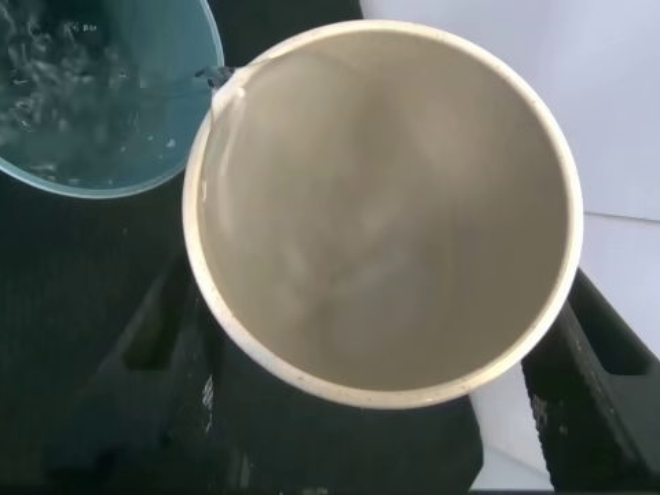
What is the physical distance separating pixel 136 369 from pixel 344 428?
0.327 meters

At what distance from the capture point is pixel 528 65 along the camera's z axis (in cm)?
29.1

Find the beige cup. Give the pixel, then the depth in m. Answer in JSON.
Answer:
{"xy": [378, 206], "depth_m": 0.122}

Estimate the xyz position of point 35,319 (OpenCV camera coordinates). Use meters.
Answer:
(-0.133, 0.033, 0.202)

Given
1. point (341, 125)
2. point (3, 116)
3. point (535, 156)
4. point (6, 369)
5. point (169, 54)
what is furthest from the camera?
point (6, 369)

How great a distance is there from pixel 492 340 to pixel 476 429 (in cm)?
55.7

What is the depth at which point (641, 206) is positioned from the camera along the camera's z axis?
11.60 inches

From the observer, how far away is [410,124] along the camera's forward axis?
10.9cm

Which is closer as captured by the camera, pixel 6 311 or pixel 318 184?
pixel 318 184

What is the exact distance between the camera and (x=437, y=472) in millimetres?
511

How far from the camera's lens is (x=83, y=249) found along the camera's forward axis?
0.693 feet

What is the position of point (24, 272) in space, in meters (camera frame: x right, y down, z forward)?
(-0.134, 0.011, 0.196)

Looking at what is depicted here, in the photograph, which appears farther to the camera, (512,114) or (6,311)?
(6,311)

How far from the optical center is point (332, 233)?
0.122 metres

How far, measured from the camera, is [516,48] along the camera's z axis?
0.291 meters

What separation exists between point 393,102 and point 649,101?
239mm

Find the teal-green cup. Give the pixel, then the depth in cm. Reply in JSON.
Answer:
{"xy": [50, 95], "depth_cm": 18.3}

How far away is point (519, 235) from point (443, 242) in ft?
0.085

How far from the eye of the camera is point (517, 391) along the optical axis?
1.629 ft
